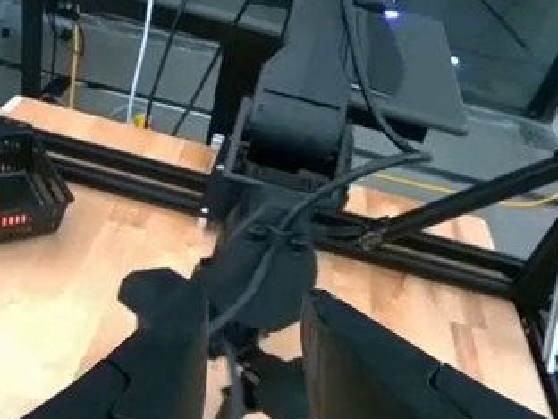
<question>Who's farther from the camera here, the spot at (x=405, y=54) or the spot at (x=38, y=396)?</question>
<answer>The spot at (x=405, y=54) lies farther out.</answer>
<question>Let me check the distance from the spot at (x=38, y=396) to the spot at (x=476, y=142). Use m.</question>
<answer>My estimate is 3.28 m.</answer>
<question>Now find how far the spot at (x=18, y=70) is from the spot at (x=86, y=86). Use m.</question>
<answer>About 0.36 m.</answer>
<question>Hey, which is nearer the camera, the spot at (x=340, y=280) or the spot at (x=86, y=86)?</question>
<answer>The nearer one is the spot at (x=340, y=280).</answer>
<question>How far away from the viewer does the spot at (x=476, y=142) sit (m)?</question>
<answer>The camera is 3.44 m from the spot at (x=476, y=142).</answer>
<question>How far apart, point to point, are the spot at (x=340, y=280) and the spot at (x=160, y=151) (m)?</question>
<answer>roughly 0.32 m</answer>
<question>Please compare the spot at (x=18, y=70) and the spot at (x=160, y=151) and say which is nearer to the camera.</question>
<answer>Pretty sure it's the spot at (x=160, y=151).</answer>
